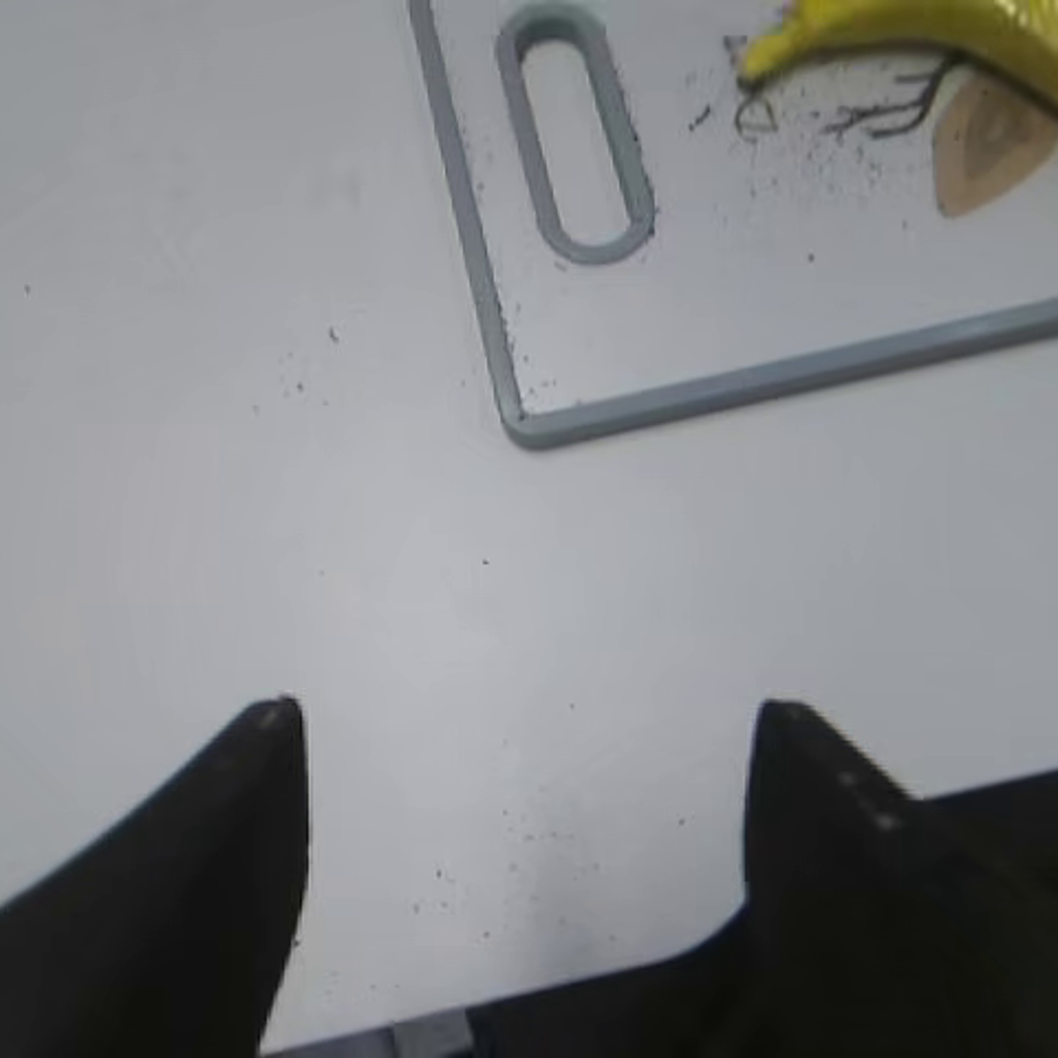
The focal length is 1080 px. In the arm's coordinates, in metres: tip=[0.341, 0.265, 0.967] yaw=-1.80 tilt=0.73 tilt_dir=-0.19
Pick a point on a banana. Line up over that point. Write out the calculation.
Banana: pixel (997, 49)
Where the gripper would land: (535, 870)
Gap right in the image: about 0.155 m
Gap up in the image: about 0.263 m
Image right, in the arm's axes = (cos(yaw), sin(yaw)) = (cos(-1.80), sin(-1.80)) = (-0.227, -0.974)
Image up, in the arm's axes = (-sin(yaw), cos(yaw)) = (0.974, -0.227)
Move = gap right * image right + gap up * image up = 0.155 * (-0.227, -0.974) + 0.263 * (0.974, -0.227) = (0.221, -0.211) m
New position = tip + move = (0.341, 0.265) + (0.221, -0.211) = (0.562, 0.054) m
Length of the move = sqrt(0.221^2 + (-0.211)^2) = 0.306 m
Lined up before the move (within 0.02 m)? 0.306 >= 0.02, so no
